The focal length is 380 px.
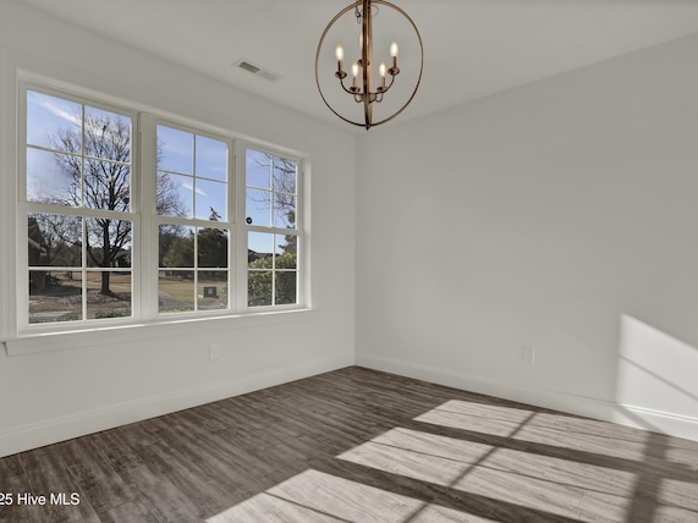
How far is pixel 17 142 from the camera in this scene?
8.35 feet

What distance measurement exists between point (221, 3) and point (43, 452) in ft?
10.0

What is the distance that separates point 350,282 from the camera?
4.72 meters

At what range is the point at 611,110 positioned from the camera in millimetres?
2977

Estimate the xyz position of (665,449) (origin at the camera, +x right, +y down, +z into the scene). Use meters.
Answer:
(2.12, 1.26, 2.51)

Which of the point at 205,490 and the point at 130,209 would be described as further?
the point at 130,209

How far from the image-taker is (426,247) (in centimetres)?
411

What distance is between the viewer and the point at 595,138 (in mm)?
3046

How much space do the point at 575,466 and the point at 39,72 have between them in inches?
166

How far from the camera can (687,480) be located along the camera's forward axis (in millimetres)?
2132

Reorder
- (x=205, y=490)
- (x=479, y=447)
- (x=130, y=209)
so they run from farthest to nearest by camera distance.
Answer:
(x=130, y=209), (x=479, y=447), (x=205, y=490)

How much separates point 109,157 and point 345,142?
8.36 feet

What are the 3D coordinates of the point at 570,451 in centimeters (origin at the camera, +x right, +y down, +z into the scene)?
(145, 125, 248)

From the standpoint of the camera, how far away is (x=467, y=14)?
2.50 metres

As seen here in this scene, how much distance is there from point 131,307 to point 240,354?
103 cm

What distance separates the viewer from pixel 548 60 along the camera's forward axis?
9.90 feet

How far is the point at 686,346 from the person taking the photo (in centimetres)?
267

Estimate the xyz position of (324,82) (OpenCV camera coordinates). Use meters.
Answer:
(-0.22, -1.61, 3.47)

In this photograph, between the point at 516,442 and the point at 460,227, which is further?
the point at 460,227

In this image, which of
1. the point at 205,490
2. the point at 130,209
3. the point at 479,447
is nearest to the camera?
the point at 205,490

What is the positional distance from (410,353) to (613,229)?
2273 mm

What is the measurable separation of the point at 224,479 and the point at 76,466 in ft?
3.01

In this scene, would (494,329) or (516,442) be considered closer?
(516,442)
